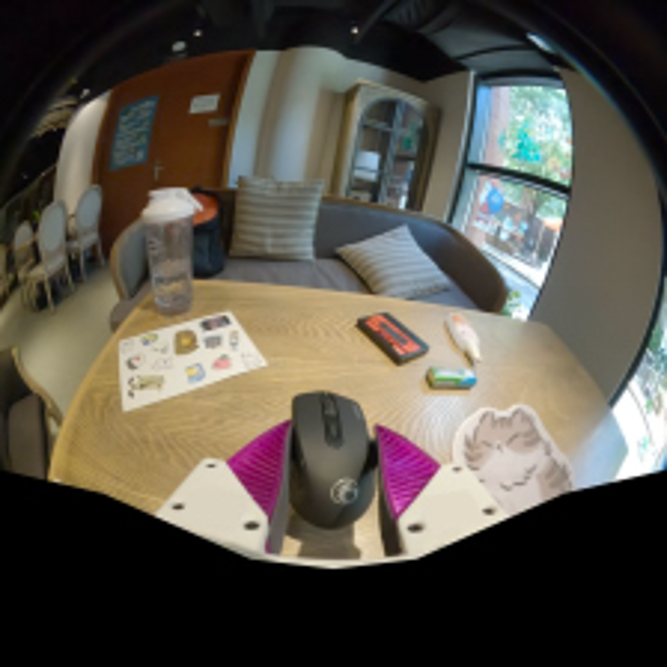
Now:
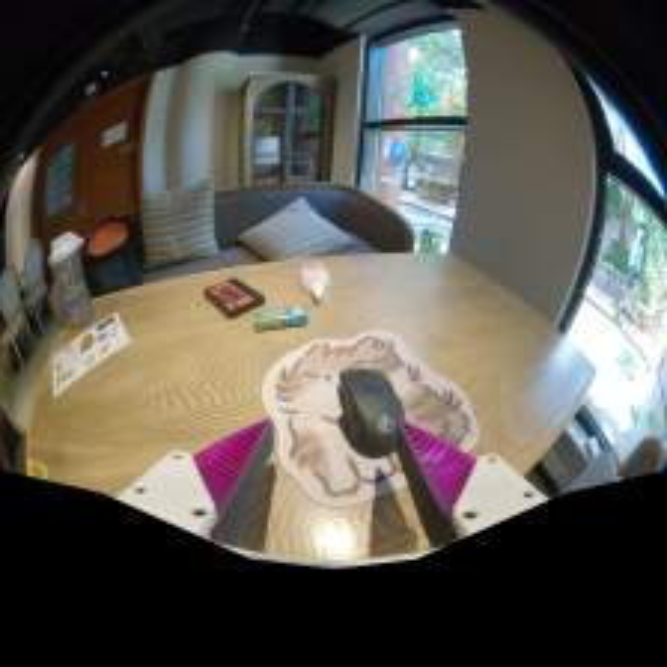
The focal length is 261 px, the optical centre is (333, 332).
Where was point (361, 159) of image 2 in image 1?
[458, 198]
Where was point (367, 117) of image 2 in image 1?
[470, 157]
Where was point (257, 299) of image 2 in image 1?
[423, 348]
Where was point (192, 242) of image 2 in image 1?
[288, 242]
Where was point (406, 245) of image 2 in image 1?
[498, 302]
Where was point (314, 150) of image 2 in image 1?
[407, 175]
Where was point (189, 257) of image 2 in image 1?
[282, 256]
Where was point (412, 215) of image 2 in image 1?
[498, 268]
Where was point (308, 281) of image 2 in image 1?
[462, 338]
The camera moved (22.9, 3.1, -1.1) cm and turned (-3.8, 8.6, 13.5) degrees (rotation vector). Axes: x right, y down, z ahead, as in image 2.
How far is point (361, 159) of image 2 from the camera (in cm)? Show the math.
Match in image 1: (458, 198)
Lens distortion: too large to triangulate
Estimated depth: about 181.9 cm
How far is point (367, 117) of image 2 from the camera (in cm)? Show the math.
Match in image 1: (470, 157)
Lens distortion: too large to triangulate
Estimated depth: about 156.1 cm
